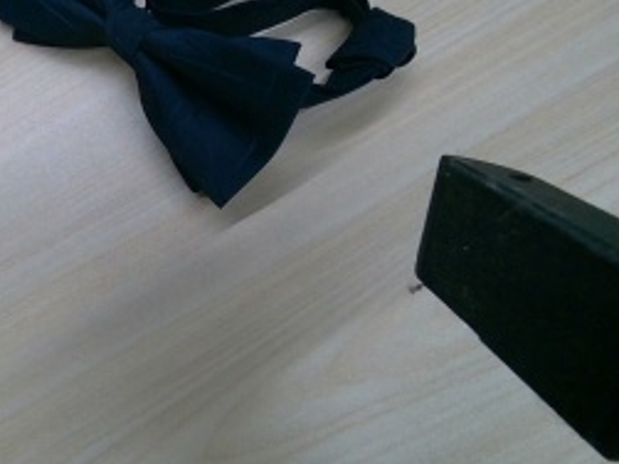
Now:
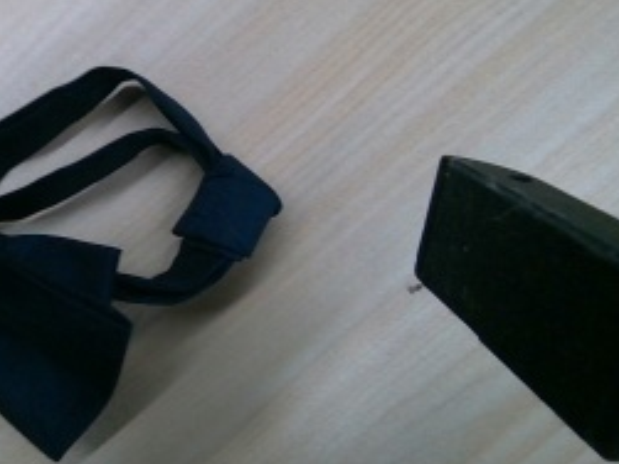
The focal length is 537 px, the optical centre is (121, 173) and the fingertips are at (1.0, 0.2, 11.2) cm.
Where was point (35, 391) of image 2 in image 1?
[215, 145]
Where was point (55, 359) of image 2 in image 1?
[235, 122]
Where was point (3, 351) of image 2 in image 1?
[196, 114]
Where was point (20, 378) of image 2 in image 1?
[205, 135]
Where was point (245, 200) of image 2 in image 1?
[394, 31]
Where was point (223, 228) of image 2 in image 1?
[375, 46]
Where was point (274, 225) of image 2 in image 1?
[403, 74]
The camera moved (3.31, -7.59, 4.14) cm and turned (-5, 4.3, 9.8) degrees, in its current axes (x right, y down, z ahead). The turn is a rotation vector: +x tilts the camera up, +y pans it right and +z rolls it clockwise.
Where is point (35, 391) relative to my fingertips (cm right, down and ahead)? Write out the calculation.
Same point in image 1: (215, 145)
Lens distortion: small
With the camera's turn undone = (215, 145) rotated by (5, -4.3, -9.8) degrees = (165, 86)
Parallax in y = 86 - 391 = -305 px
Pixels from centre = 86 - 173 = -87 px
Depth = (focal length × move down - pixels from centre × move ahead) / parallax = (537 × (-7.59) - (-87) × 4.14) / (-305) = (-4075.83 - (-360.18)) / (-305) = -3715.65 / (-305) = 12.2 cm
Right of the camera = (x - centre x) × depth / focal length = (35 - 121) × 12.2 / 537 = -2.0 cm
Down from the camera = (y - centre y) × depth / focal length = (391 - 173) × 12.2 / 537 = 5.0 cm
From the fingertips = (right, down, depth) - fingertips = (-2.0, 5.0, 12.2) - (1.0, 0.2, 11.2) = (-3.0, 4.8, 1.0) cm
Between the fingers? no
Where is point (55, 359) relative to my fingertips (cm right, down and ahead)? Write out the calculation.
Same point in image 1: (235, 122)
Lens distortion: small
With the camera's turn undone = (235, 122) rotated by (5, -4.3, -9.8) degrees = (181, 60)
Parallax in y = 60 - 359 = -299 px
Pixels from centre = 60 - 173 = -113 px
Depth = (focal length × move down - pixels from centre × move ahead) / parallax = (537 × (-7.59) - (-113) × 4.14) / (-299) = (-4075.83 - (-467.82)) / (-299) = -3608.01 / (-299) = 12.1 cm
Right of the camera = (x - centre x) × depth / focal length = (55 - 121) × 12.1 / 537 = -1.5 cm
Down from the camera = (y - centre y) × depth / focal length = (359 - 173) × 12.1 / 537 = 4.2 cm
From the fingertips = (right, down, depth) - fingertips = (-1.5, 4.2, 12.1) - (1.0, 0.2, 11.2) = (-2.5, 4.0, 0.9) cm
Between the fingers? no
